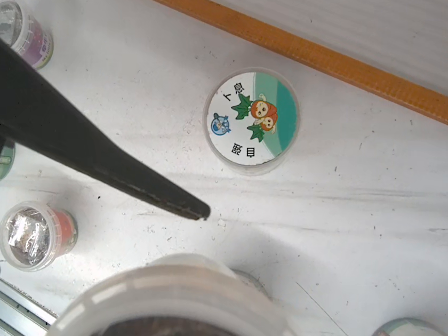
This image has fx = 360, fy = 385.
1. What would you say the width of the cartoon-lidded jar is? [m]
0.077 meters
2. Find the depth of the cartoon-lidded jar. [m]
0.306 meters
